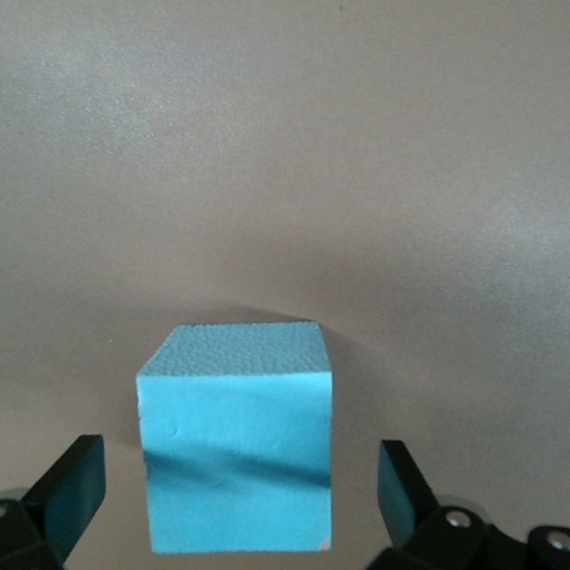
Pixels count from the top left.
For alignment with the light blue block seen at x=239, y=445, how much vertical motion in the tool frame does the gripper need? The up/down move of the end effector in its own frame that lines it up with the light blue block seen at x=239, y=445 is 1.6 cm up.
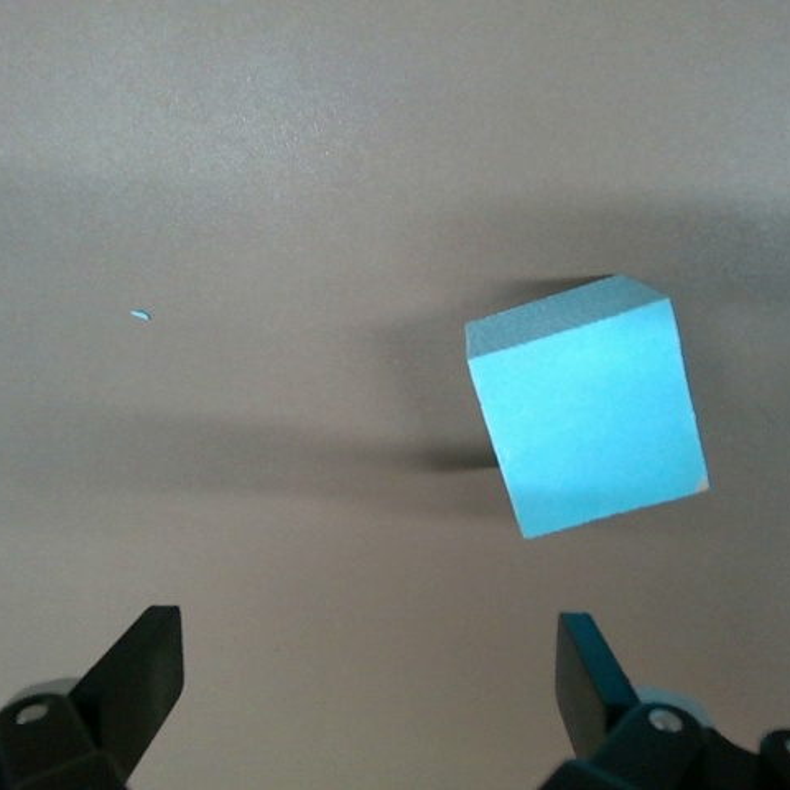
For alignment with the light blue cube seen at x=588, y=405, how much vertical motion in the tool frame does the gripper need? The up/down move of the end effector in its own frame that lines it up with the light blue cube seen at x=588, y=405 is 5.9 cm up.
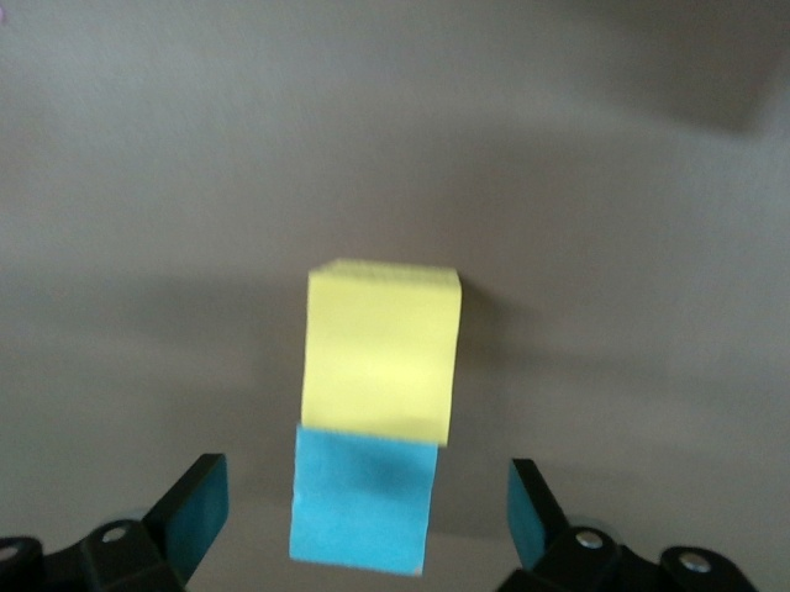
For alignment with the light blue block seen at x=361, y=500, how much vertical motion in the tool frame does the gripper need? The up/down move of the end effector in its own frame that lines it up with the light blue block seen at x=361, y=500 is 1.7 cm down.
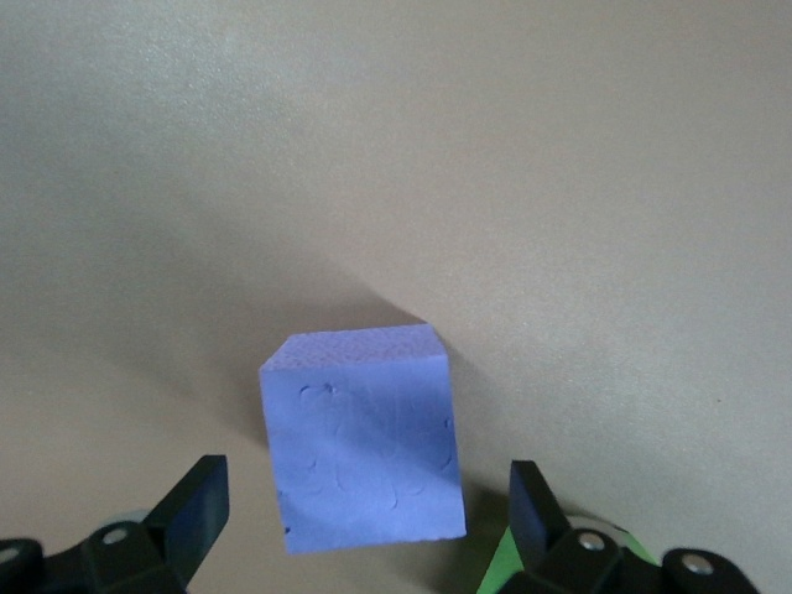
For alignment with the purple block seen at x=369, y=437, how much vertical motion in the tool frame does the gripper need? The up/down move of the end effector in its own frame that lines it up with the purple block seen at x=369, y=437 is 2.3 cm up.
